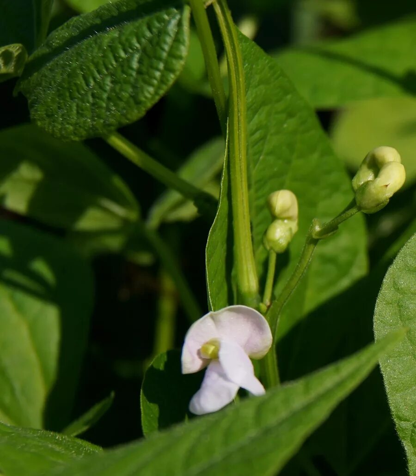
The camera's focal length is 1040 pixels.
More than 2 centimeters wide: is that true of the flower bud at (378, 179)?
No.

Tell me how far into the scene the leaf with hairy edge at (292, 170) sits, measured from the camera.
~23.5 centimeters.

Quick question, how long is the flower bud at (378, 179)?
~1.3 centimeters.

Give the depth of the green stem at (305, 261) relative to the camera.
~20.1 centimeters.

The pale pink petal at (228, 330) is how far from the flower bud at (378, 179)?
~4.1 centimeters.

